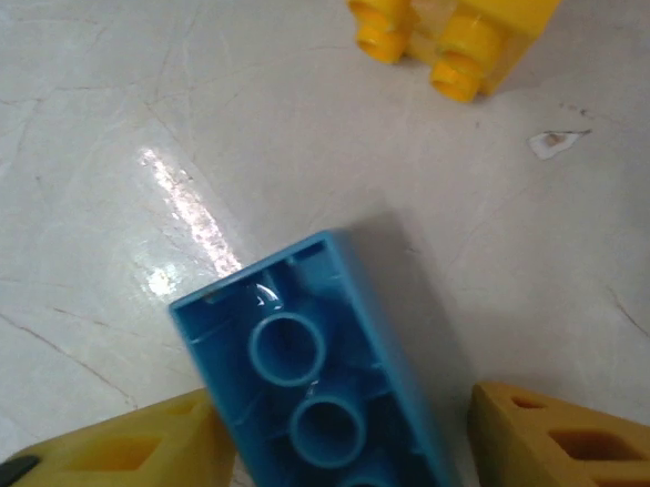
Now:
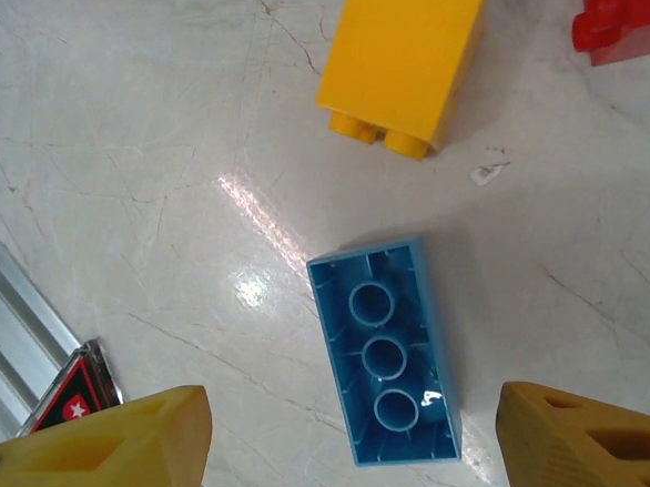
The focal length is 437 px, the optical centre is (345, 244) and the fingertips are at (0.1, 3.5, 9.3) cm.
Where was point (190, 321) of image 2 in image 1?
[50, 304]
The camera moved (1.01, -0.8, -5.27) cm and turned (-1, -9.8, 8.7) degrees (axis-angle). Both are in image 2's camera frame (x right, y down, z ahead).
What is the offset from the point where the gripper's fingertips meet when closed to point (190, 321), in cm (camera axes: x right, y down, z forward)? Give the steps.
Match in image 1: (50, 304)
Lens distortion: small
Corrected for the turn = (50, 304) rotated by (1, 9.8, -8.7) degrees = (159, 326)
Disparity in x = 159 - 190 = -31 px
Pixels from centre = 159 - 345 = -186 px
Depth = (focal length · move right - pixels from centre · move ahead) / disparity = (437 · 1.01 - (-186) · (-5.27)) / (-31) = (441.37 - 980.22) / (-31) = -538.85 / (-31) = 17.4 cm
Right of the camera = (x - centre x) · depth / focal length = (190 - 345) · 17.4 / 437 = -6.2 cm
Down from the camera = (y - centre y) · depth / focal length = (321 - 244) · 17.4 / 437 = 3.1 cm
Offset = (right, down, depth) - fingertips = (-6.2, 3.1, 17.4) - (0.1, 3.5, 9.3) = (-6.3, -0.4, 8.1) cm
If I closed now, would that point be between the fingertips? no
